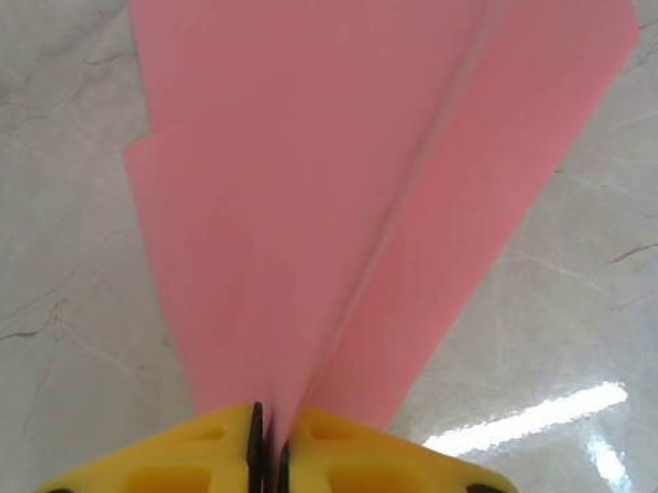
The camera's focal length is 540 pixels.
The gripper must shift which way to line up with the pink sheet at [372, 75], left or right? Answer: Right.
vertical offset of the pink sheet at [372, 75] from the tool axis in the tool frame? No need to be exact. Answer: Up: 5 cm.
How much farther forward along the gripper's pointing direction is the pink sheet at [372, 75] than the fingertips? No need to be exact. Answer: 4 cm.
